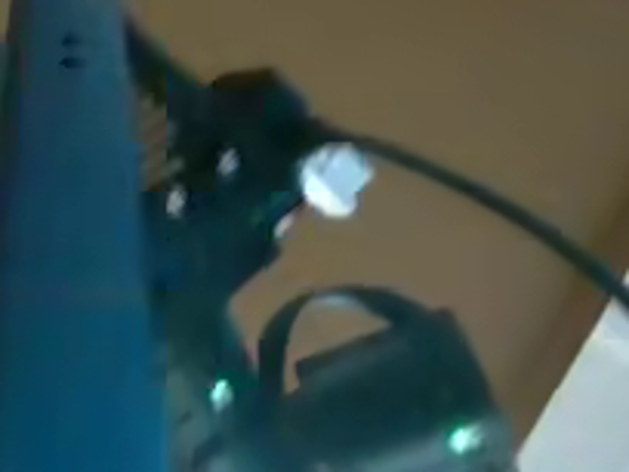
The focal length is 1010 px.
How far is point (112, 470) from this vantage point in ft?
0.233

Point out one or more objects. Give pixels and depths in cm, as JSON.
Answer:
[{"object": "phone", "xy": [66, 343], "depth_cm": 7.9}]

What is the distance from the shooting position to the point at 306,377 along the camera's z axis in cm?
36.6

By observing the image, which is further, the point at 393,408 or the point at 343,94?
the point at 343,94

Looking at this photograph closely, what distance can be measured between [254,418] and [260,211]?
0.281 ft

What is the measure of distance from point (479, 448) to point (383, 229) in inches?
23.78

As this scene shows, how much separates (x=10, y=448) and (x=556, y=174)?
3.127ft

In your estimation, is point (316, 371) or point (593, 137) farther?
point (593, 137)

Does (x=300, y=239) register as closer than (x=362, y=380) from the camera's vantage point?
No

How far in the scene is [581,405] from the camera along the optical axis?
111.57 inches

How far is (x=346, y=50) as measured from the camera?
3.006ft

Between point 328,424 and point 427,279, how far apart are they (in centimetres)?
63.2

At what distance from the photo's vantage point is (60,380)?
76 mm

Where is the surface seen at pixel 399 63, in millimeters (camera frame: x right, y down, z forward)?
(69, -152, 931)

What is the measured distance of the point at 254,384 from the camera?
350mm

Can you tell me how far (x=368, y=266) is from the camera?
962mm

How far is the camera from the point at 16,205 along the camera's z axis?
9.0 centimetres

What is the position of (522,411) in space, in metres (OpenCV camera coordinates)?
(0.191, 0.169, 1.028)
